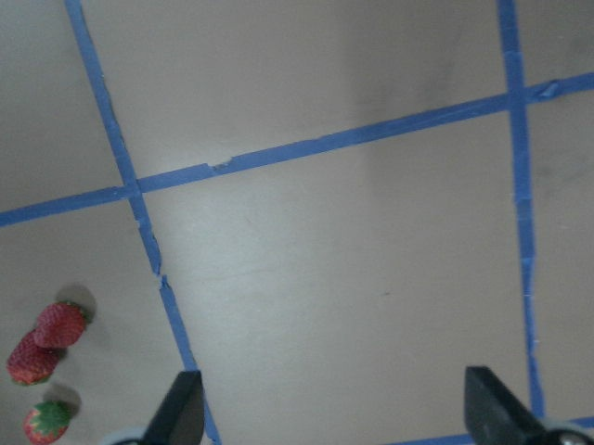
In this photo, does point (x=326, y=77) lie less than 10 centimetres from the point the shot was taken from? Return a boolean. False
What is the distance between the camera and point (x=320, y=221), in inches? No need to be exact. ~11 inches.
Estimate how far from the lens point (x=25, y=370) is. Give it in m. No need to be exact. ~0.30 metres.
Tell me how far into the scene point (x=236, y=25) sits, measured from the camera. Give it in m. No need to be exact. ~0.25 metres.
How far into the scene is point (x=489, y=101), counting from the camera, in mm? ~252 millimetres.
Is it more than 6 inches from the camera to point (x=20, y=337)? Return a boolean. True
